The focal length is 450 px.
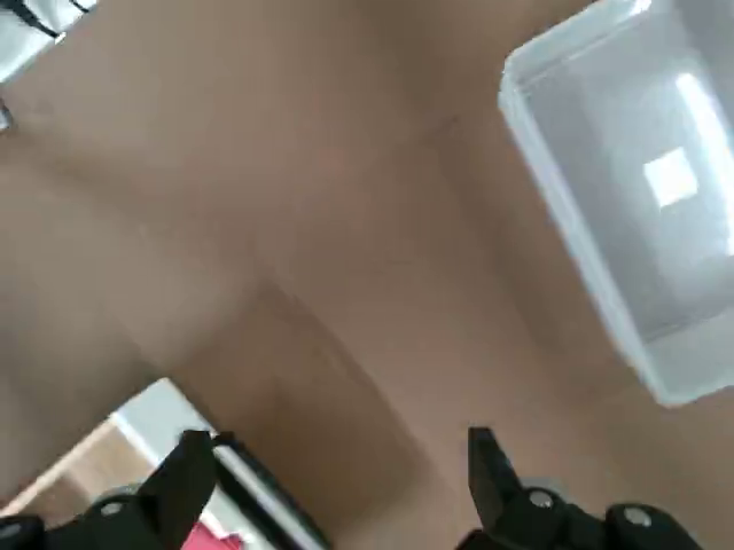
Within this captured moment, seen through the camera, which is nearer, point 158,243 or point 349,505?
point 158,243

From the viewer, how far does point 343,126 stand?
18.05 inches

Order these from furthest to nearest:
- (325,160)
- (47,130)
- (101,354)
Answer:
(101,354)
(47,130)
(325,160)

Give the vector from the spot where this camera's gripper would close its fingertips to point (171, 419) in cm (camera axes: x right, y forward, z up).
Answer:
(-17.5, 25.6, -7.9)

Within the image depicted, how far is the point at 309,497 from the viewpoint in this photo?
548mm

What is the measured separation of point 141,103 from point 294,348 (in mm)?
319

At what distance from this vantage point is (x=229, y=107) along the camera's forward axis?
470 millimetres

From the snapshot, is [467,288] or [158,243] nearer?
[467,288]

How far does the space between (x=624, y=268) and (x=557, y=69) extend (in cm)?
20.8

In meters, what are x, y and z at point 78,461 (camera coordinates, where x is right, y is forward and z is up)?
(-0.320, 0.486, -0.204)

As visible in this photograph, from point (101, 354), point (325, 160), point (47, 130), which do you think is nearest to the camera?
point (325, 160)

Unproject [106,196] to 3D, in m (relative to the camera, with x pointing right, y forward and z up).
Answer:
(-0.301, 0.506, 0.093)

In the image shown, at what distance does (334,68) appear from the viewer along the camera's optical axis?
1.473ft

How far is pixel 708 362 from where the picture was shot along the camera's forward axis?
0.39 m

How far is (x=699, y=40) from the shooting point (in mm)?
404

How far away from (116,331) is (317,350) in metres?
0.25

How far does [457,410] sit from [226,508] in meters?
0.26

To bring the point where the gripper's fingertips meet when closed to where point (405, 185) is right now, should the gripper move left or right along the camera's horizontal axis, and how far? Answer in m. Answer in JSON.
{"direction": "right", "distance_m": 0.047}

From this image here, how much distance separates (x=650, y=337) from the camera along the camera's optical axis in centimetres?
45.5

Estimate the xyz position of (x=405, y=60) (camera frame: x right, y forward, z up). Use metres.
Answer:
(0.037, 0.439, 0.216)

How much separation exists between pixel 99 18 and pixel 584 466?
0.72 metres

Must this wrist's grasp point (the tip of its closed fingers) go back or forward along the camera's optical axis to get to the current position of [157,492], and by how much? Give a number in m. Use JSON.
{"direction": "back", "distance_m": 0.049}

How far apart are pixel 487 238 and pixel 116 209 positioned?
41.9cm

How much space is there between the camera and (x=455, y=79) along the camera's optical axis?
436 millimetres

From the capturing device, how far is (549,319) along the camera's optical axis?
469 millimetres

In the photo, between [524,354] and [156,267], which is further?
[156,267]

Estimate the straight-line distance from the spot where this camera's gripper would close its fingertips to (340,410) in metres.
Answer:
0.38
